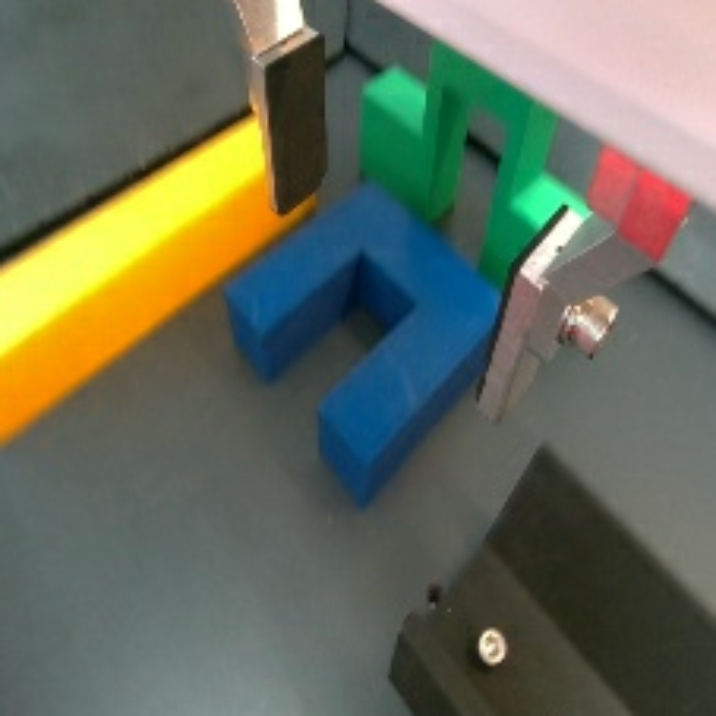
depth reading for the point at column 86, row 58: 30cm
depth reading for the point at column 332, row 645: 19cm
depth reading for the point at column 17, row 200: 29cm
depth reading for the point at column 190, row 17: 34cm
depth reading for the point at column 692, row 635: 17cm
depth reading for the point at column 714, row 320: 28cm
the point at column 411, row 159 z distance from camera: 30cm
